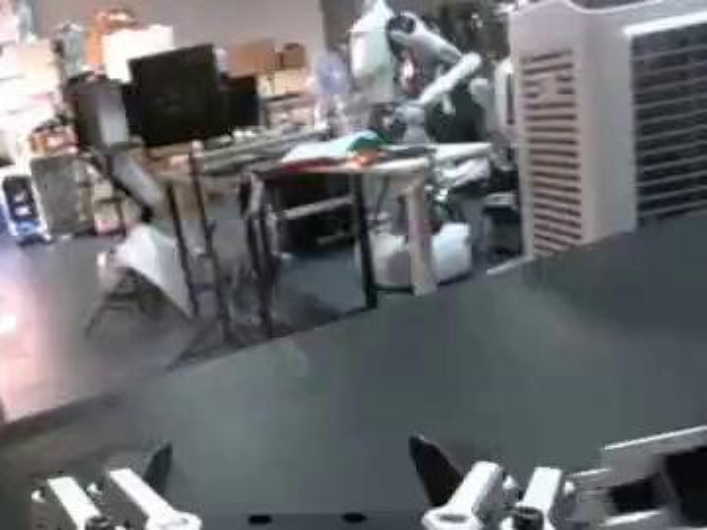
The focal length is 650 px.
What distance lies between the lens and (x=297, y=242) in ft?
15.038

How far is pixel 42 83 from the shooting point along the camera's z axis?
19.933 ft

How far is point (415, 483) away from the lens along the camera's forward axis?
449 mm

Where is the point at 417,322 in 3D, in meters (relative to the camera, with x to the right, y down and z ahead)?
(0.067, 0.064, 0.722)

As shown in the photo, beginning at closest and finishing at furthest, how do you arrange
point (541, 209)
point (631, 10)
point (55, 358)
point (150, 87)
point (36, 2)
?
1. point (631, 10)
2. point (541, 209)
3. point (150, 87)
4. point (55, 358)
5. point (36, 2)

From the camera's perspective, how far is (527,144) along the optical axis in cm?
183.6

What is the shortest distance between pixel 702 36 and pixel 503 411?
129.9cm

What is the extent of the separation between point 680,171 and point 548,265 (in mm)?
890

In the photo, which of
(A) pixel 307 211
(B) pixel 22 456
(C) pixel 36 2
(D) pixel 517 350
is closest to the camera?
(B) pixel 22 456

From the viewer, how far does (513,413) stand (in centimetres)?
52.3

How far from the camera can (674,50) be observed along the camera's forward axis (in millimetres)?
1498

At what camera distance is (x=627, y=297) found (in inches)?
28.34

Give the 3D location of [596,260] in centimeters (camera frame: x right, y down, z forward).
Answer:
(29.4, -0.4, 84.8)

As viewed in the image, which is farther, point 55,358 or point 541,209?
point 55,358

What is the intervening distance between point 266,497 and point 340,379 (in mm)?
182

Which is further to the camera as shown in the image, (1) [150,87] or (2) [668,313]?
(1) [150,87]

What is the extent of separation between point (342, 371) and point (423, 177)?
1475 millimetres

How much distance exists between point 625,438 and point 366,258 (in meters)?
2.377

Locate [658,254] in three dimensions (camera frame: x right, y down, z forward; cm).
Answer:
(36.0, -1.1, 83.4)

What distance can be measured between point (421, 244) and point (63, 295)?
10.069 feet

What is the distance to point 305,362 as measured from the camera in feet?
2.174

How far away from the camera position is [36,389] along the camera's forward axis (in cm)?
273.2

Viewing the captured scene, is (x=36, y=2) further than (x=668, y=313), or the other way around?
(x=36, y=2)
